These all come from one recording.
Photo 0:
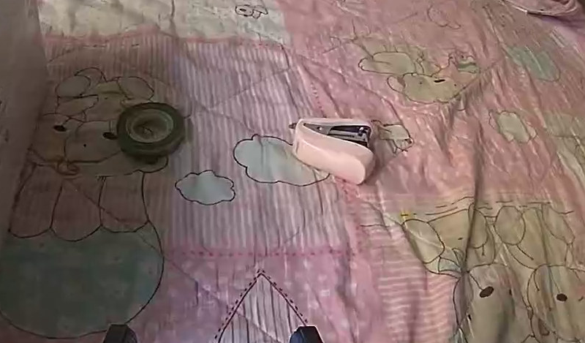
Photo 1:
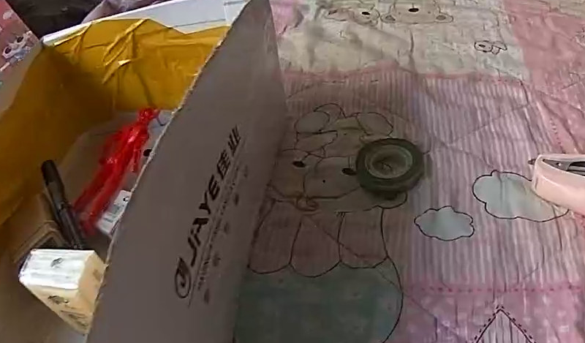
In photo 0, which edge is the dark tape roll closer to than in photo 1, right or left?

Left

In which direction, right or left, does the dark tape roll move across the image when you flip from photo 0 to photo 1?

Right

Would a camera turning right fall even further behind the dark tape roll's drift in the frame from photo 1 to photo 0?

Yes

